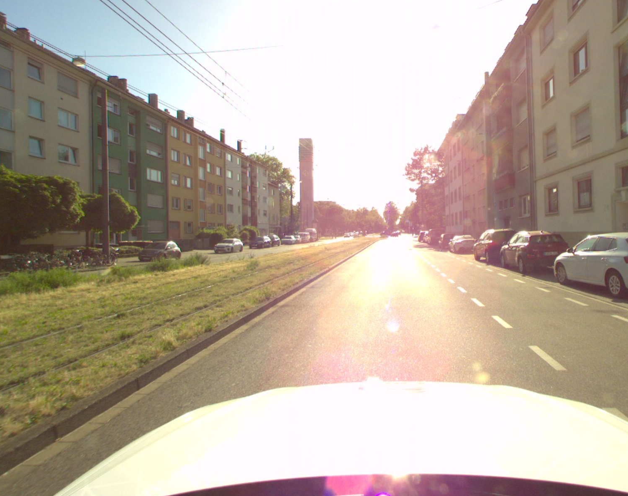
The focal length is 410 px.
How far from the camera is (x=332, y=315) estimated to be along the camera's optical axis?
26.8ft

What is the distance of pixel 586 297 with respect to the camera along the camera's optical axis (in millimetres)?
8899

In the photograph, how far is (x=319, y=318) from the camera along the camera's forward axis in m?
8.01

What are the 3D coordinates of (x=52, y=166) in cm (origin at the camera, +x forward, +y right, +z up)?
(3511, -1957, 629)

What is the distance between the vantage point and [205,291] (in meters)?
11.7

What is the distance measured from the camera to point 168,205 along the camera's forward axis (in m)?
51.0

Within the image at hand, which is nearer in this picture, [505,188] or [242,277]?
[242,277]

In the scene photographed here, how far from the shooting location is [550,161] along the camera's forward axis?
20327 millimetres

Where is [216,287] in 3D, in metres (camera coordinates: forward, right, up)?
(12.36, -2.64, -1.09)

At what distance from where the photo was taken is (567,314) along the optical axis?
23.2 ft

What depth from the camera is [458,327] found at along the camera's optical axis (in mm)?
6592

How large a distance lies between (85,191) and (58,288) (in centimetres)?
2947

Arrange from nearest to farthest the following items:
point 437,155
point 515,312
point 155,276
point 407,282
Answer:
point 515,312
point 407,282
point 155,276
point 437,155

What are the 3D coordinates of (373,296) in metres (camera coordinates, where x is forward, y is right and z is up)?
(10.39, 1.60, -1.23)

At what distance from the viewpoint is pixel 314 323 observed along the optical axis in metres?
7.52

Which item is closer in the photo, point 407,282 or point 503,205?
point 407,282

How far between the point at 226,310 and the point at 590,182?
1674 centimetres

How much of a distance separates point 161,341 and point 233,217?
64.9 metres

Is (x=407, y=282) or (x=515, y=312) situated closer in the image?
(x=515, y=312)

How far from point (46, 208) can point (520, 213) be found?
28542 mm

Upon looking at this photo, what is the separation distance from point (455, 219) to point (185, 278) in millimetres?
45871

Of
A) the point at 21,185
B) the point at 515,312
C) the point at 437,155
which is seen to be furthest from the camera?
the point at 437,155

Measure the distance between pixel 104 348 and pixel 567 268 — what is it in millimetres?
10644
